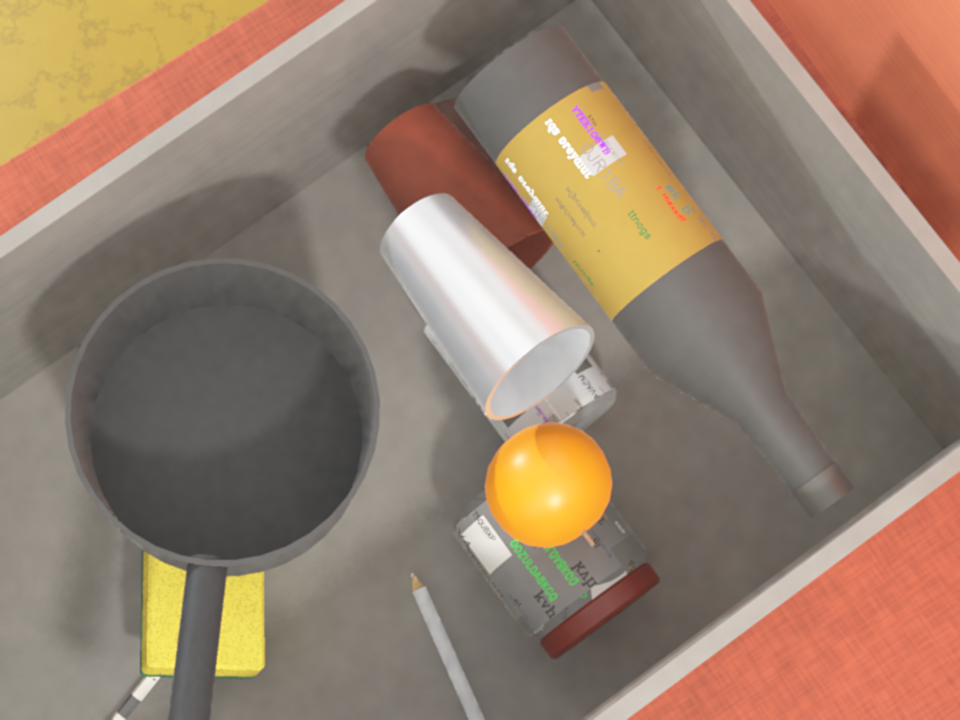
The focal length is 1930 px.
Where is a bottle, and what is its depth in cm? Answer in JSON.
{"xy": [643, 248], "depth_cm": 103.1}
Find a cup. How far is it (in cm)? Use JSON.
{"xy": [485, 307], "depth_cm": 102.6}
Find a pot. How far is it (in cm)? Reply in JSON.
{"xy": [221, 432], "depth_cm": 113.4}
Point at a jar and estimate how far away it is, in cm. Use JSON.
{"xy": [558, 575], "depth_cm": 112.1}
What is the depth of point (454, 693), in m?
1.195
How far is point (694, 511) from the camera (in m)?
1.215
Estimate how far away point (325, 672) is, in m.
1.198
